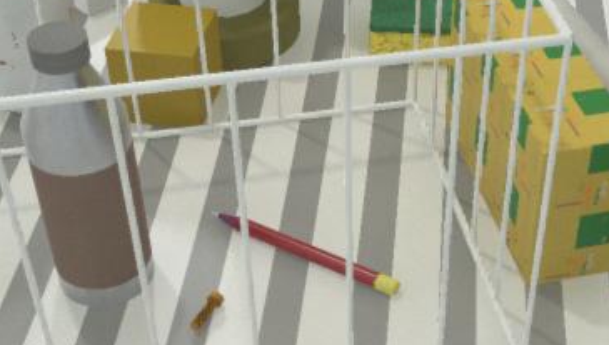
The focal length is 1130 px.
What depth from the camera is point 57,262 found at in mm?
662

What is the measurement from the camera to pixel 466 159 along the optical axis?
75.9 cm

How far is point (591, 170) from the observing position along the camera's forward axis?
2.032 feet

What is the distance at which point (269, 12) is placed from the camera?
850 millimetres

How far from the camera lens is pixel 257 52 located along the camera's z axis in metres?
0.846

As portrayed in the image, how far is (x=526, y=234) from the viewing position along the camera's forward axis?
2.149 ft
